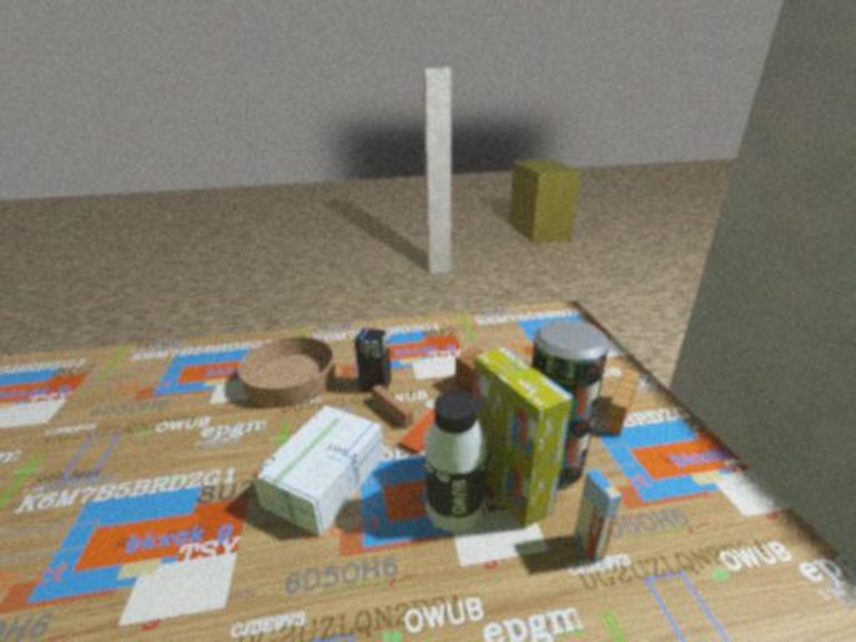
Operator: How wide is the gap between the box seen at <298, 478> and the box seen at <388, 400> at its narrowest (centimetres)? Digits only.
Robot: 4.0
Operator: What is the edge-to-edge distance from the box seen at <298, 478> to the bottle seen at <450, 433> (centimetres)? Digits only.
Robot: 5.7
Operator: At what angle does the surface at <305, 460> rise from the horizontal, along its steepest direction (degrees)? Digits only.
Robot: 0
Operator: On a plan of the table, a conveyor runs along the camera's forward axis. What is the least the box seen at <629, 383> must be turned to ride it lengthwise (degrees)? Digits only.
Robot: 33
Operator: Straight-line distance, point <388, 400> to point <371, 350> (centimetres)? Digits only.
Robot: 5.4
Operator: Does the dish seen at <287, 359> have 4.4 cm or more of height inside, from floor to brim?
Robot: no
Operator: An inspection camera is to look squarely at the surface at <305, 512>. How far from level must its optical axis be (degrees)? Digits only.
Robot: 0
